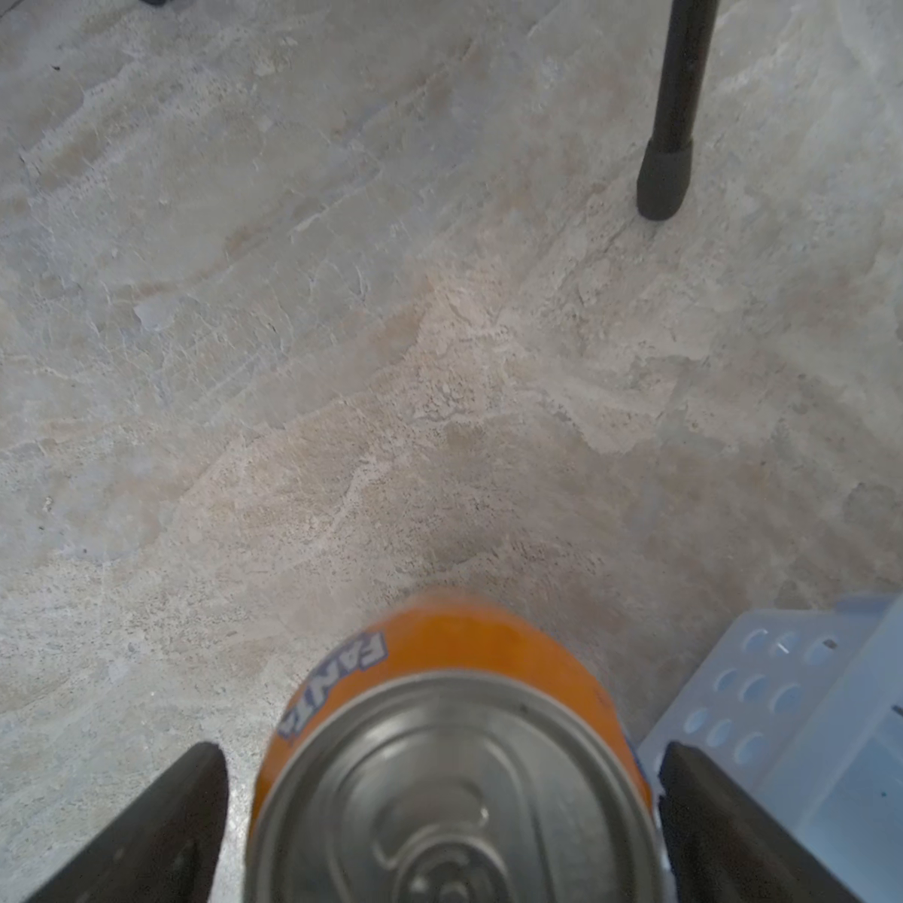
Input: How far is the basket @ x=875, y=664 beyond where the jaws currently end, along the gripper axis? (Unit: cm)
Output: 1.1 cm
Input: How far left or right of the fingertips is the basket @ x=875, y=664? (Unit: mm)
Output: Right by 84 mm
